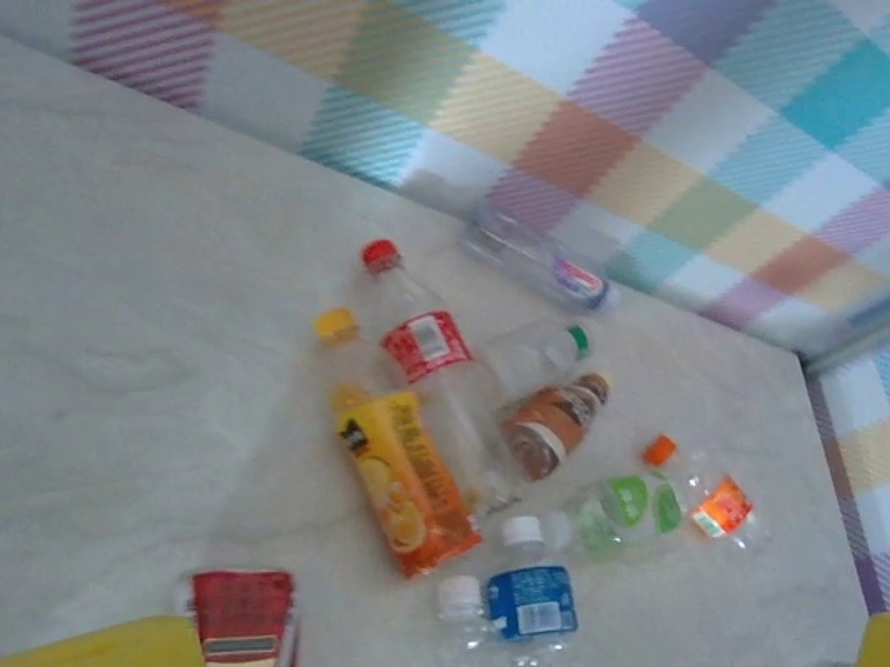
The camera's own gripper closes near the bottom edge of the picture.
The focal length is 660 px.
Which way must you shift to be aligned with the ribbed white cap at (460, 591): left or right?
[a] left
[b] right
a
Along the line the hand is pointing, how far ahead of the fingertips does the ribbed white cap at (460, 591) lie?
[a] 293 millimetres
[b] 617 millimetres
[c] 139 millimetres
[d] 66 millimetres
a
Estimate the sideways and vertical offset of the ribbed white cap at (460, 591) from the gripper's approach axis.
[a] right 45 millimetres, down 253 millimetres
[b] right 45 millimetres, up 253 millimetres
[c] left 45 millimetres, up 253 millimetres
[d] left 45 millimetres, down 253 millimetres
d
